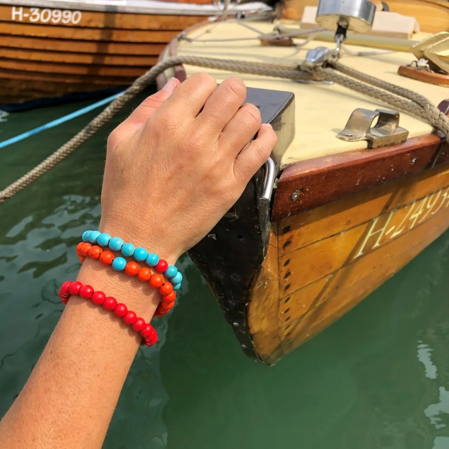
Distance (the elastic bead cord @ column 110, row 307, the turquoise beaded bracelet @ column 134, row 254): 3.3 cm
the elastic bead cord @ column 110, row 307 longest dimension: 6.3 cm
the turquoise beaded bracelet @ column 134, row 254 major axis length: 6.4 cm
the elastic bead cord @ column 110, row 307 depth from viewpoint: 36.6 cm
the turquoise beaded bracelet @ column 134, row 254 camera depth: 37.3 cm
